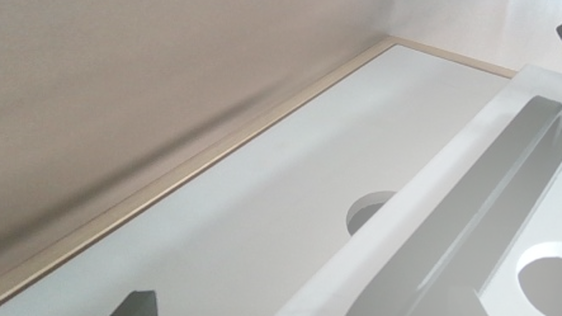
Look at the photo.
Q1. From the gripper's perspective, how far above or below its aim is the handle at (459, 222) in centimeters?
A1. up by 1.8 centimetres

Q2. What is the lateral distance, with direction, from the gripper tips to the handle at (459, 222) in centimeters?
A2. right by 5.8 centimetres

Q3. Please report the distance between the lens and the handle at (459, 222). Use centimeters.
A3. around 18.9 centimetres

